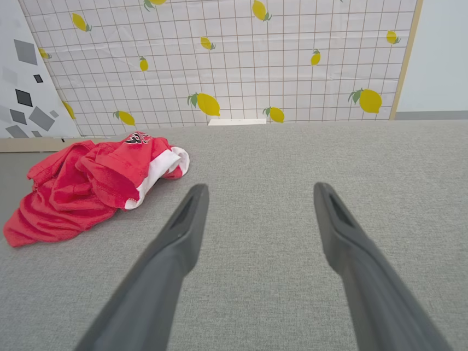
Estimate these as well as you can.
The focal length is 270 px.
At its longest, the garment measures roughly 0.211 m.
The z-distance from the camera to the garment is 0.292 m.
